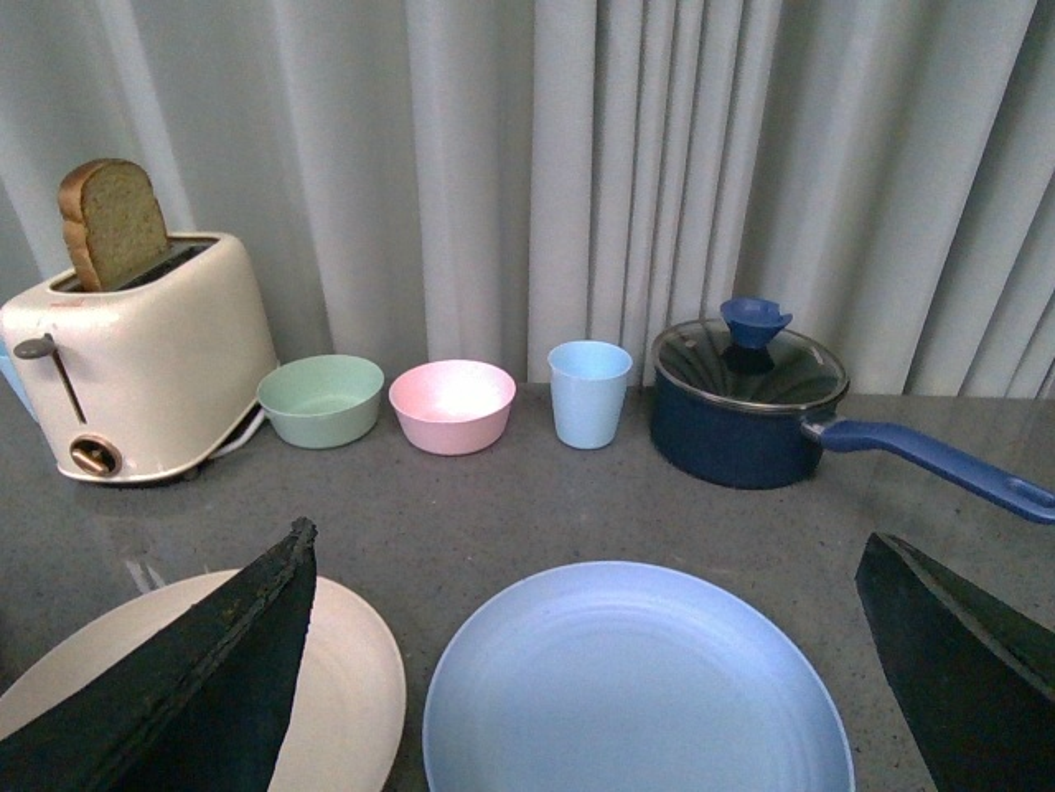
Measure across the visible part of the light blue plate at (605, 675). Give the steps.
Physical span ≈ 22.0 cm
Opposite edges: (434, 676), (818, 676)
Span in pixels = 818 - 434 = 384 px
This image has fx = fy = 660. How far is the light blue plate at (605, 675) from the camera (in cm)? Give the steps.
Distance from the camera = focal length · physical span / span in pixels = 660 · 22.0 / 384 = 37.8 cm
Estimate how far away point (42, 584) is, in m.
0.466
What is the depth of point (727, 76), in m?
0.554
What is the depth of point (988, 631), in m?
0.076
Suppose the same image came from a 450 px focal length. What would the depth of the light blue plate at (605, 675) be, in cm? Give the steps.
Distance from the camera = focal length · physical span / span in pixels = 450 · 22.0 / 384 = 25.8 cm
